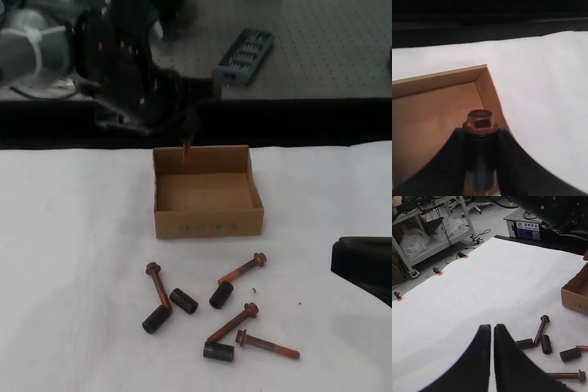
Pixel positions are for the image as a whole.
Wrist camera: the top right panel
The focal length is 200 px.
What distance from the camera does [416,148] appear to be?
0.237 metres

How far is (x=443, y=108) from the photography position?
26.7 cm

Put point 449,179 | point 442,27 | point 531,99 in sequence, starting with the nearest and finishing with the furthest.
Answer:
1. point 449,179
2. point 442,27
3. point 531,99

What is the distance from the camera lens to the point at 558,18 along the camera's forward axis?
45.4 centimetres

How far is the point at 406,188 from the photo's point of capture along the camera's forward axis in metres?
0.062

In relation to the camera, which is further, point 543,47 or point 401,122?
point 543,47

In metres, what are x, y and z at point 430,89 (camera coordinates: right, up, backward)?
(-0.077, 0.011, -0.258)

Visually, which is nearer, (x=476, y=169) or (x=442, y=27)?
(x=476, y=169)

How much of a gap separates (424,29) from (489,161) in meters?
0.238

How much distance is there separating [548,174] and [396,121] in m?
0.207

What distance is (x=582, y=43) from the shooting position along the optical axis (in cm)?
45.8

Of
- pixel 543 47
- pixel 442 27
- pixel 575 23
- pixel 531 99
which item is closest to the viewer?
pixel 442 27

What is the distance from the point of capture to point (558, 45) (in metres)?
0.416

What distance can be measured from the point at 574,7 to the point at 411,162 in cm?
44.2

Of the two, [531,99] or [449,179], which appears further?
[531,99]

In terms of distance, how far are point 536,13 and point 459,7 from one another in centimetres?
17.5

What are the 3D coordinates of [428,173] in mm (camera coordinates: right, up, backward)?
(-22, -27, -72)

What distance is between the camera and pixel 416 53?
0.274 m

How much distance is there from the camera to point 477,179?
0.109 metres

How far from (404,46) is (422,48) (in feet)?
0.079

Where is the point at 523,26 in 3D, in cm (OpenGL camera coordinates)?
(6.4, 13.9, -39.0)

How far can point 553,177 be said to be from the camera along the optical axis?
2.84 inches

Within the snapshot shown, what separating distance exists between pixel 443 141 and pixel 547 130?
0.175m
